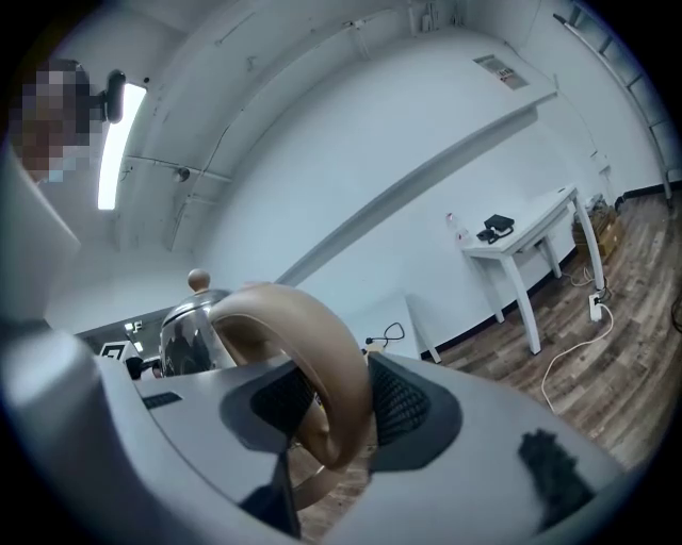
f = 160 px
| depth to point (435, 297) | 48.1 in |
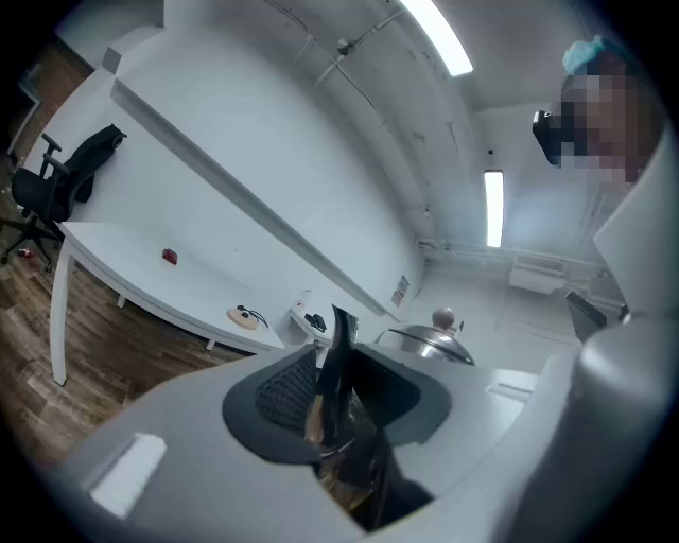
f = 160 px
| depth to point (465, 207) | 78.8 in |
